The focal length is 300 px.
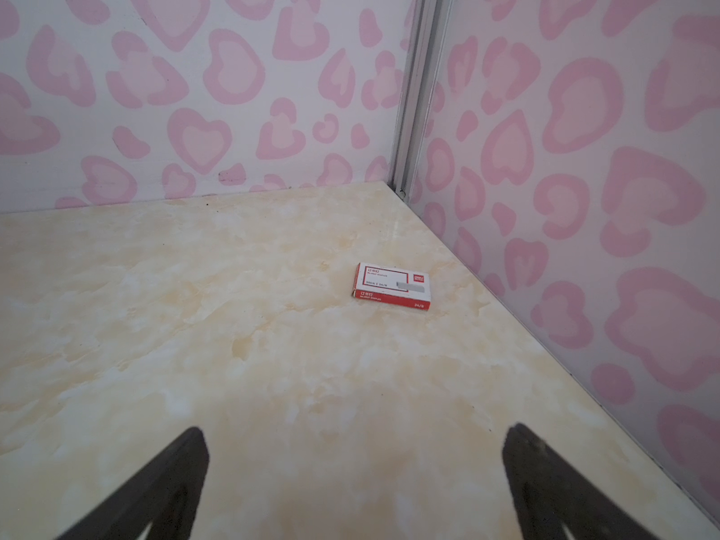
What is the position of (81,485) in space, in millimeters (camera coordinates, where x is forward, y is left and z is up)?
(156, 148, -107)

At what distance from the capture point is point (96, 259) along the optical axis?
28.3 centimetres

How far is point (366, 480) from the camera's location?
17.3cm

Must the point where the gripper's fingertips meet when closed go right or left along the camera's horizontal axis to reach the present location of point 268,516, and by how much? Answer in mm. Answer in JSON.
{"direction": "left", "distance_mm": 44}

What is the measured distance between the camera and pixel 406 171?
50.4 cm

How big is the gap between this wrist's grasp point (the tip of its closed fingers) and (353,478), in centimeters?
10.0

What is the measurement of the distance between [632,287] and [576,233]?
0.202 ft

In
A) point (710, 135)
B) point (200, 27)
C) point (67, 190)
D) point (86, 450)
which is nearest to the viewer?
point (86, 450)

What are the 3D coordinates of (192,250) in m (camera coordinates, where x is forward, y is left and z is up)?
(0.307, 0.172, 0.019)

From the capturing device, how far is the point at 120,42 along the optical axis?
0.31 meters

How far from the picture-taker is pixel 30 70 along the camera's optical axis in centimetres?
29.5

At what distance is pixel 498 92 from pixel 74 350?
453 millimetres

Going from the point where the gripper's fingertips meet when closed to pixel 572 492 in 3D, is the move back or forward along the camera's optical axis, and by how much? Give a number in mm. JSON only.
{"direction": "back", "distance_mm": 26}

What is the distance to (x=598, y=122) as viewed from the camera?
26.2 centimetres

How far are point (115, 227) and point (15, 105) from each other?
0.486ft

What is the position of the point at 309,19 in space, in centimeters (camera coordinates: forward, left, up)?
(35.9, 6.0, 27.9)

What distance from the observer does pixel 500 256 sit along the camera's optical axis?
1.224 ft

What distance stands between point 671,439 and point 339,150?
0.46 meters

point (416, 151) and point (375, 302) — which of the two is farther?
point (416, 151)

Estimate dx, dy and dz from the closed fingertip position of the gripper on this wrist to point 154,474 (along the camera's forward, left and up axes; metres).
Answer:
(-0.022, 0.047, 0.004)

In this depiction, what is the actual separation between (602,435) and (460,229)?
27.5 cm

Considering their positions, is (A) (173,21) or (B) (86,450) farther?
(A) (173,21)

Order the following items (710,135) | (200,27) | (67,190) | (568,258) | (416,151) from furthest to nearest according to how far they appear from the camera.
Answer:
(416,151) > (67,190) > (200,27) > (568,258) > (710,135)

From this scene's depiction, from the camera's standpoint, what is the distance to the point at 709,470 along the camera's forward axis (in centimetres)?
22.6

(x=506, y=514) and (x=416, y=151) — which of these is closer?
(x=506, y=514)

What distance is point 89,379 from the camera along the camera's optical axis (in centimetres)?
19.7

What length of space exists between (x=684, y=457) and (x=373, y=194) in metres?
0.39
